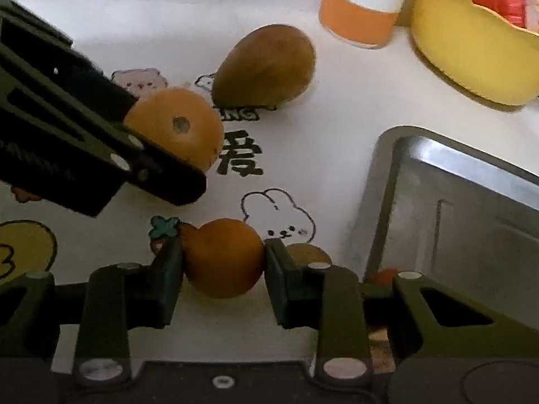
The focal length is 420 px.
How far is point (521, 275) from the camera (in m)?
0.203
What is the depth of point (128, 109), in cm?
20.0
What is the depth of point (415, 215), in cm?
23.2
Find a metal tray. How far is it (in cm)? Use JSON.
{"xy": [446, 211], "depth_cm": 23.8}
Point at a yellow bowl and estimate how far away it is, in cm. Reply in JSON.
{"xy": [504, 63], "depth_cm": 31.1}
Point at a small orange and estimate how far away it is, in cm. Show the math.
Pixel: (174, 118)
Edge pixels: (141, 98), (222, 146)
Apparent size = √((222 - 141)² + (146 - 98)²) = 94 px
True size ≈ 4.3 cm
Depth = focal length · true size / apparent size = 420 · 4.3 / 94 = 19.2 cm
